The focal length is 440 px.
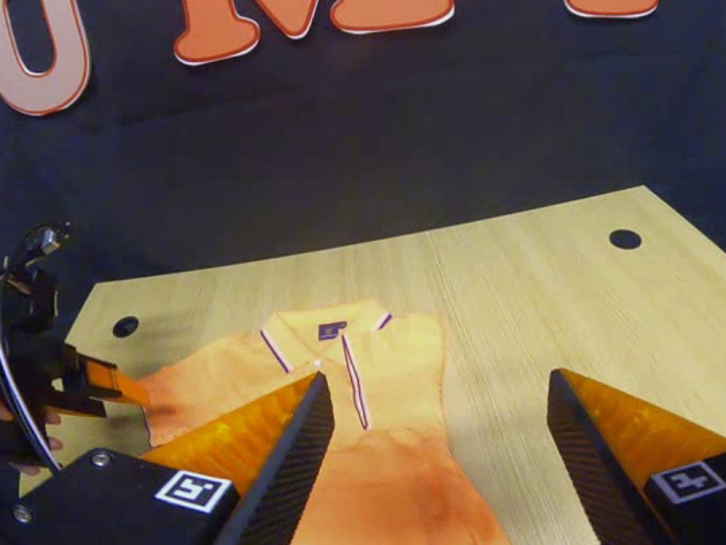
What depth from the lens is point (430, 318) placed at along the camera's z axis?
0.555 meters

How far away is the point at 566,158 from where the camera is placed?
616 millimetres

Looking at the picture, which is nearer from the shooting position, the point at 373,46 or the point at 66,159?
the point at 373,46

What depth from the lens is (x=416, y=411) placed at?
17.33 inches

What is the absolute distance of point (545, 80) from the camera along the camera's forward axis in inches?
19.86

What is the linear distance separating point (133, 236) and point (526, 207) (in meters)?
0.698

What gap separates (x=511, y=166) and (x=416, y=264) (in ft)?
0.759

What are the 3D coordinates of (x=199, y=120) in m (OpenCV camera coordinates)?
(-0.235, -0.226, 0.537)

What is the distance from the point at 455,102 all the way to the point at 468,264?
0.891ft

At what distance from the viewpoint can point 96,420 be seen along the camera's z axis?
1.589ft

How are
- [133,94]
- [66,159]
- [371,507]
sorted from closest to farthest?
[371,507] < [133,94] < [66,159]

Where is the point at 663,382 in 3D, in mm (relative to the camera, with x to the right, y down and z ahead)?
(320, 156, 382)

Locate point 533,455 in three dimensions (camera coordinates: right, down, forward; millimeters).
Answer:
(156, 212, 369)

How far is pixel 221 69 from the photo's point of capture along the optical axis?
0.478 m

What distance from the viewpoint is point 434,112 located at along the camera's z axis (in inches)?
21.49

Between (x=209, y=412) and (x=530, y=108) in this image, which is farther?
(x=530, y=108)

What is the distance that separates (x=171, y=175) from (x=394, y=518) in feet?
1.930

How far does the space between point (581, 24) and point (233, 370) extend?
700mm

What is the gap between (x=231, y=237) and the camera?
0.711 metres

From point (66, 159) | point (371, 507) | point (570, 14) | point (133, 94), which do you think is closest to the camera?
point (371, 507)

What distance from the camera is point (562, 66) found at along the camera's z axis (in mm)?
487

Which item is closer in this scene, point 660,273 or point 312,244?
point 660,273

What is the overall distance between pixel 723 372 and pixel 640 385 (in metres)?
0.109
